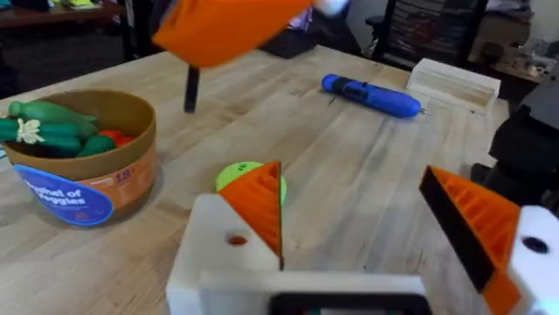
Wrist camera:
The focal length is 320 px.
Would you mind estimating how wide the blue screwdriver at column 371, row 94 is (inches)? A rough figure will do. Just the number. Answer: 2
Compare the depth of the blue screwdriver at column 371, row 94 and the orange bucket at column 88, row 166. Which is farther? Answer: blue screwdriver
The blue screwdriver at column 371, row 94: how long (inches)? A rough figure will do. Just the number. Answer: 8
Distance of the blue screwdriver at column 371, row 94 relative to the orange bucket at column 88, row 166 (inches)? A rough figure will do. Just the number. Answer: 21
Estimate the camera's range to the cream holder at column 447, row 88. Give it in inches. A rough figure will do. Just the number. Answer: 30
